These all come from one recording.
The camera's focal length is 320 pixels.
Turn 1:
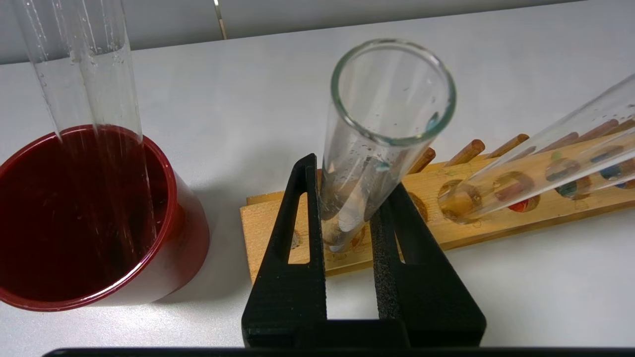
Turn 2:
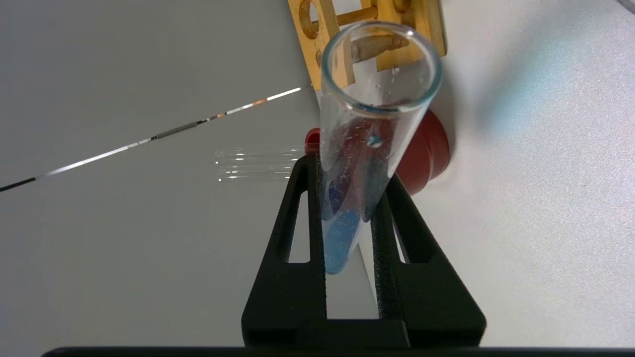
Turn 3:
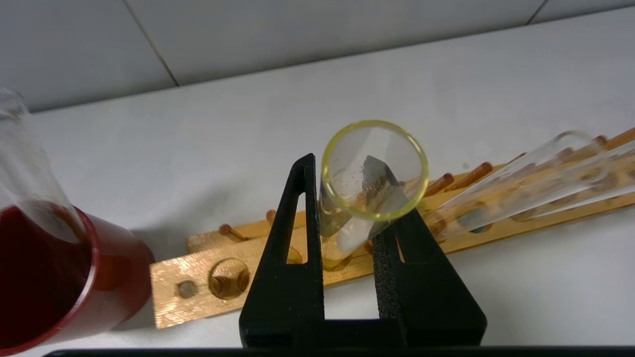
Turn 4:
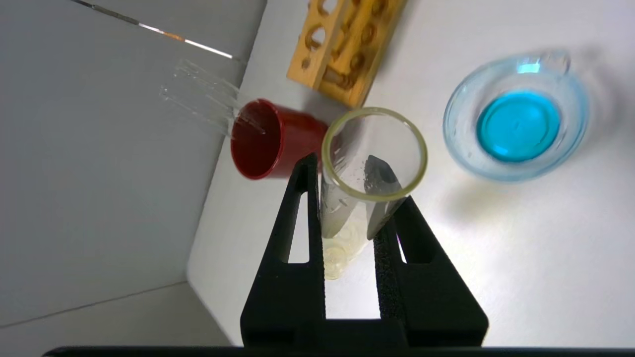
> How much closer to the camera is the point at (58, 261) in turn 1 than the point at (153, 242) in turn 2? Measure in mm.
206 millimeters
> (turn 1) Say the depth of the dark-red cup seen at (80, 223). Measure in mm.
176 millimeters
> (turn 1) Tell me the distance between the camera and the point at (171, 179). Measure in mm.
142 millimeters
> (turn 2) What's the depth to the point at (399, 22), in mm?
223 millimeters
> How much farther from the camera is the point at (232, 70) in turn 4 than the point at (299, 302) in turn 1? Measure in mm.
398 millimeters
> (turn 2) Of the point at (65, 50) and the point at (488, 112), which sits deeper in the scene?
the point at (65, 50)
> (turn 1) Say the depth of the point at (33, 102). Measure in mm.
252 millimeters
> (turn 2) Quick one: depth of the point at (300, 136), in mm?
422 millimeters
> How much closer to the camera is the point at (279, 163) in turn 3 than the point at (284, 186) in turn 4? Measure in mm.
128 millimeters
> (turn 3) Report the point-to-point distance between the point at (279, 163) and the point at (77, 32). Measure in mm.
188 millimeters
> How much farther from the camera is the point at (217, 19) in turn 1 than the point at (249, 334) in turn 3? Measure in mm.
204 millimeters
